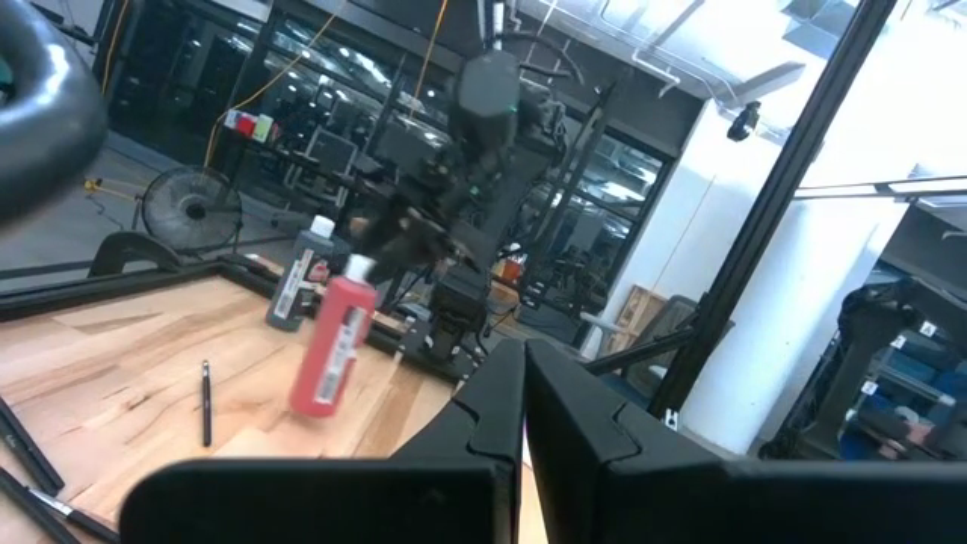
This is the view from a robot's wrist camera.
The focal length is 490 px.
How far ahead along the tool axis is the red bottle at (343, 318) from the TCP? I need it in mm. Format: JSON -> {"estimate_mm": 324}
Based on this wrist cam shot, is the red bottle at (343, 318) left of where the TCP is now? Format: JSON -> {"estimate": true}
